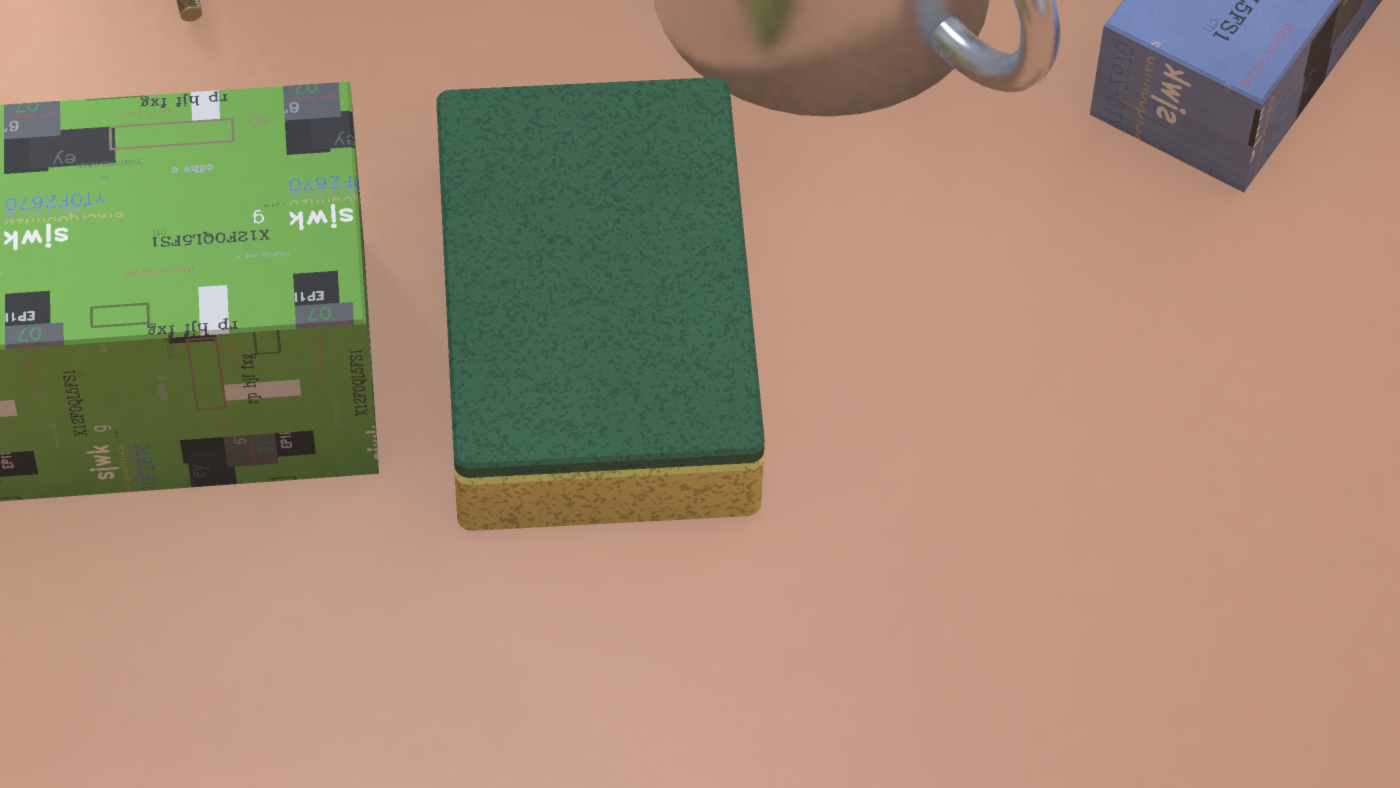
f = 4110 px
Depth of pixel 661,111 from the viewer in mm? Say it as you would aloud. One thousand thirty-one millimetres.
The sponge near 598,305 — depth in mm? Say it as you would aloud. Nine hundred ninety-eight millimetres.
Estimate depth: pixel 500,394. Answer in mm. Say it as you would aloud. Nine hundred eighty-three millimetres.
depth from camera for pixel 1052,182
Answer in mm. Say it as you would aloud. One thousand sixty millimetres.
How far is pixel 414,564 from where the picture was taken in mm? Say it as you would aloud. Nine hundred ninety-two millimetres.
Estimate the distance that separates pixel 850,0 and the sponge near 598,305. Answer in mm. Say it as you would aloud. One hundred five millimetres.
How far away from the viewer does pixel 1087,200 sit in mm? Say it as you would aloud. One thousand fifty-seven millimetres.
